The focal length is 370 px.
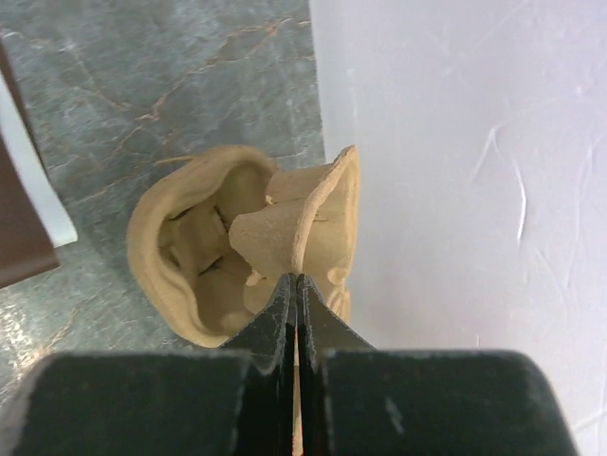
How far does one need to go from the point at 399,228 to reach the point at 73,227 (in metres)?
0.301

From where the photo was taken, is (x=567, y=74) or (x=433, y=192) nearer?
(x=567, y=74)

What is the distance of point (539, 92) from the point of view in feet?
0.910

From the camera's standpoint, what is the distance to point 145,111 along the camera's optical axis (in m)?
0.222

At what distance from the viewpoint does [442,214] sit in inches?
14.13

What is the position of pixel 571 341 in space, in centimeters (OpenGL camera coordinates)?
(23.7, -9.9, -32.3)

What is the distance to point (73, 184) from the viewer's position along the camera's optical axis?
19.7cm

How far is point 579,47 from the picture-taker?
25.4cm

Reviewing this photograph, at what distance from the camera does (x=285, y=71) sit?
1.003 ft

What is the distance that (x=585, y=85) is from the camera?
10.21 inches

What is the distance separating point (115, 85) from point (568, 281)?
1.200 feet

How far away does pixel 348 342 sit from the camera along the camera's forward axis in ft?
0.266

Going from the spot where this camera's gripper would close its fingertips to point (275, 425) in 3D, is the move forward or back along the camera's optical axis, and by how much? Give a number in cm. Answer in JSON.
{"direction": "back", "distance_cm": 9.2}

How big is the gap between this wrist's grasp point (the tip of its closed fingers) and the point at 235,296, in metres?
0.100

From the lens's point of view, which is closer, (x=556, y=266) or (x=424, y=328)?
(x=556, y=266)

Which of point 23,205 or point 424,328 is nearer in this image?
point 23,205

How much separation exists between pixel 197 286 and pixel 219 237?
1.43 inches

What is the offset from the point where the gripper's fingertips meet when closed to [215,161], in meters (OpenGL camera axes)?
(-0.044, 0.057, -0.051)

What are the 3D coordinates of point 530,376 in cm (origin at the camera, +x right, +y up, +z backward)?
(2.0, -1.3, -3.2)

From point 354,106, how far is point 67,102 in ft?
0.867

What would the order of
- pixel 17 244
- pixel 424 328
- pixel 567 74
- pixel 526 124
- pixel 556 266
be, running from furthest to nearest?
1. pixel 424 328
2. pixel 556 266
3. pixel 526 124
4. pixel 567 74
5. pixel 17 244

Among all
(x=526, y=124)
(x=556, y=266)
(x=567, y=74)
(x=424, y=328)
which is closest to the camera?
(x=567, y=74)

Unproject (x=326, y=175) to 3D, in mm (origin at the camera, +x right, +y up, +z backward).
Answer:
(11, 24, -170)

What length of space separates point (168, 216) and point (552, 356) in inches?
14.01

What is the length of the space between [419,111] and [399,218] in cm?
10.9

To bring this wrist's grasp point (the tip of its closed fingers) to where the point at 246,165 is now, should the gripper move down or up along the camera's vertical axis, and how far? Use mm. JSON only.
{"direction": "up", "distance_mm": 58}

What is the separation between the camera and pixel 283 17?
0.296 m
